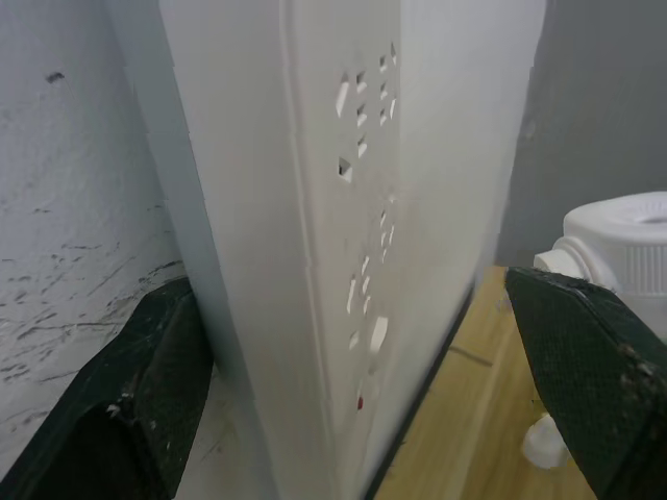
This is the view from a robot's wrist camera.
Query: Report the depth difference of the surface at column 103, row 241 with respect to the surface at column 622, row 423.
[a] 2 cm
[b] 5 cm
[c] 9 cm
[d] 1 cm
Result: a
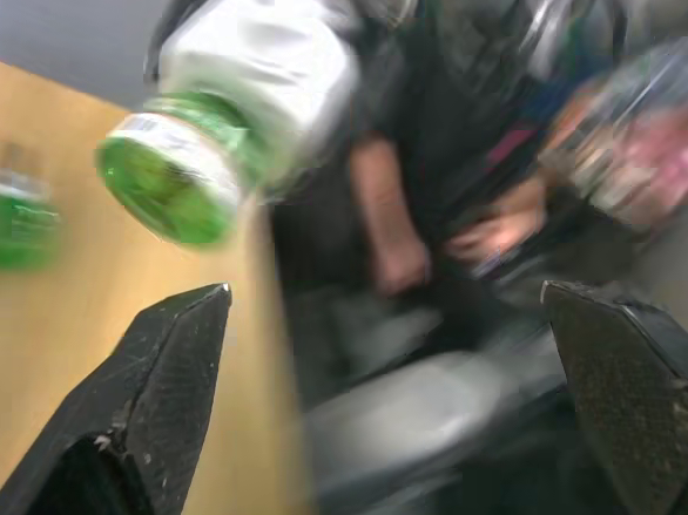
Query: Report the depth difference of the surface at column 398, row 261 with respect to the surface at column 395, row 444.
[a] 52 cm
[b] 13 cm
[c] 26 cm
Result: a
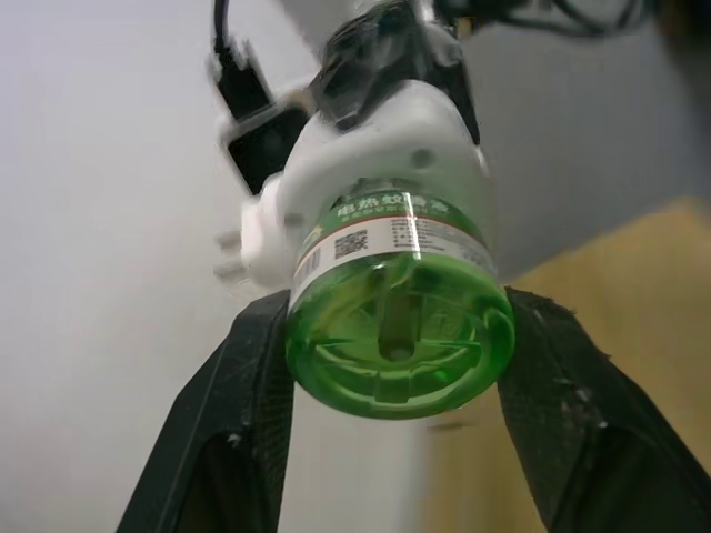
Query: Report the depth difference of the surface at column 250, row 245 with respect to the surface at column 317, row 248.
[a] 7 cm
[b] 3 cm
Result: b
